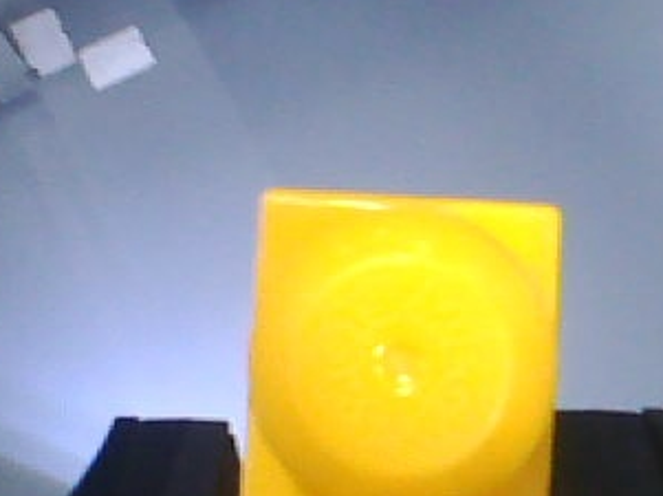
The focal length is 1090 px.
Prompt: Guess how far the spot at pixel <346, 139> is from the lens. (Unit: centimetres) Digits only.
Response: 115.9

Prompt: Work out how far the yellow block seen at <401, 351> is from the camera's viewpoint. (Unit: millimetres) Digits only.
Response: 107

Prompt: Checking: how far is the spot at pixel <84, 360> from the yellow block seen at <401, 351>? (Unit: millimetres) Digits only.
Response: 1025

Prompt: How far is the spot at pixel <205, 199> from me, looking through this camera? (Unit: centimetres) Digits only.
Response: 114.2

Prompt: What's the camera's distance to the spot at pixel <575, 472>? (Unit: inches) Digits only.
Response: 4.5

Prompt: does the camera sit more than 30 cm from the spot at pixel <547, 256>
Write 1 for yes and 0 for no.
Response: 0

